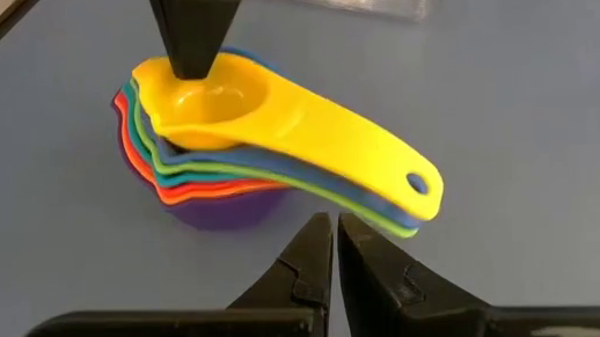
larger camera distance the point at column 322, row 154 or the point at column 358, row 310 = point at column 322, row 154
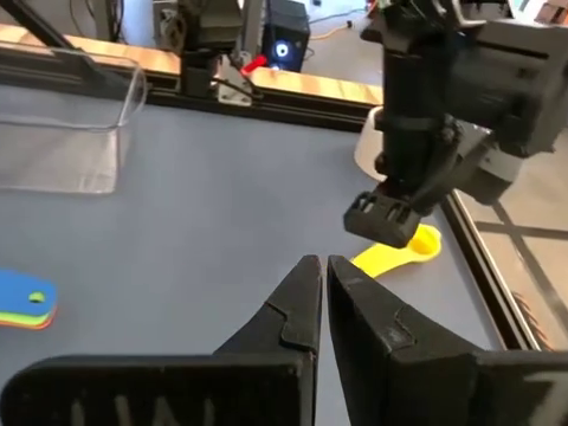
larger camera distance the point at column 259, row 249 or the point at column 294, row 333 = point at column 259, row 249
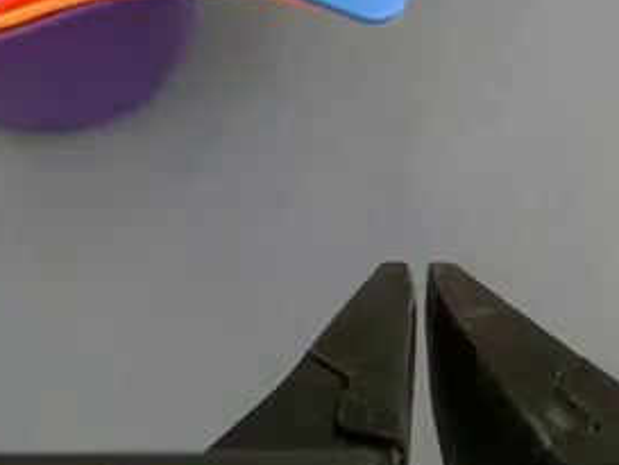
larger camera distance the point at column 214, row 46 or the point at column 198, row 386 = point at column 214, row 46
